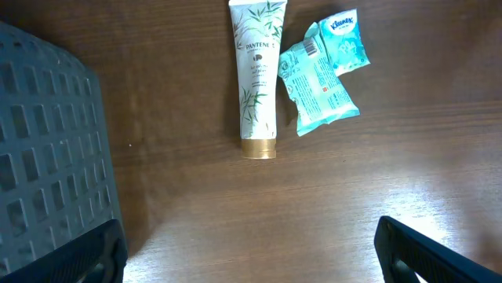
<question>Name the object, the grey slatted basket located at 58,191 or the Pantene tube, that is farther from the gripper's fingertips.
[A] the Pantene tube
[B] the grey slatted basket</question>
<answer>[A]</answer>
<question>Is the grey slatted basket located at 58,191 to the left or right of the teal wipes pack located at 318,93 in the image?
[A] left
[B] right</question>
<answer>[A]</answer>
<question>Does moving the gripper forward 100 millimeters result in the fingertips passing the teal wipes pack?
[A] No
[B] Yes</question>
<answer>[A]</answer>
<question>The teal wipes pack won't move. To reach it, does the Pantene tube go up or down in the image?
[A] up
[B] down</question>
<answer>[B]</answer>
